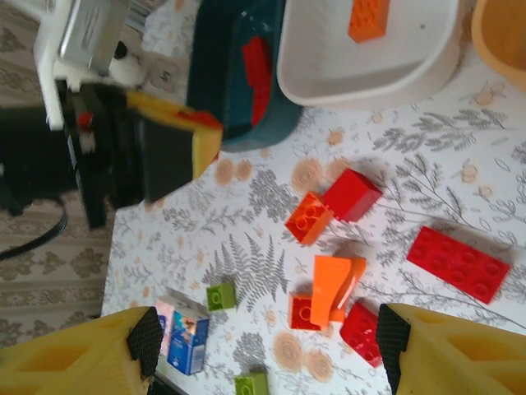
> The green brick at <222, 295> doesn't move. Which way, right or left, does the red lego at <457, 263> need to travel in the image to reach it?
Left.
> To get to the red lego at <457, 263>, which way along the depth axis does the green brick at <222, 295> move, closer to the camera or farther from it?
Closer.
